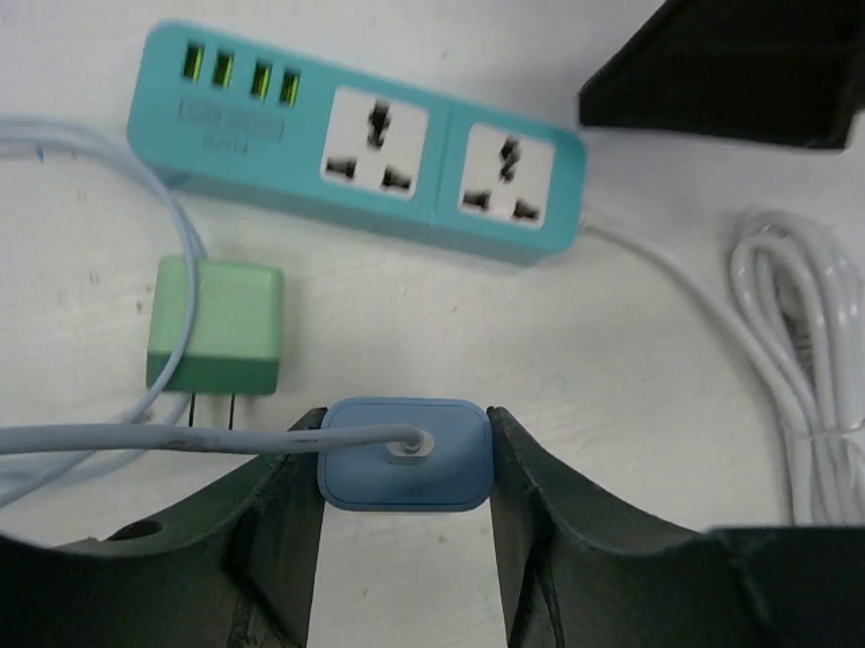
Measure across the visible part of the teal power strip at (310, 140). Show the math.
True size ≈ 15.7 cm
Endpoints: (135, 93), (578, 214)
Size in pixels = √((578 - 135)² + (214 - 93)²) = 459 px
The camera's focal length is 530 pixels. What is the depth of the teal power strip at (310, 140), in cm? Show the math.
Depth = focal length × true size / size in pixels = 530 × 15.7 / 459 = 18.1 cm
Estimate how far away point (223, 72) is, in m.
0.175
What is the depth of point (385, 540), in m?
0.210
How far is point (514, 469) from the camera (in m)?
0.100
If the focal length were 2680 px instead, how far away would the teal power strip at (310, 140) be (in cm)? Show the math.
Depth = focal length × true size / size in pixels = 2680 × 15.7 / 459 = 91.7 cm
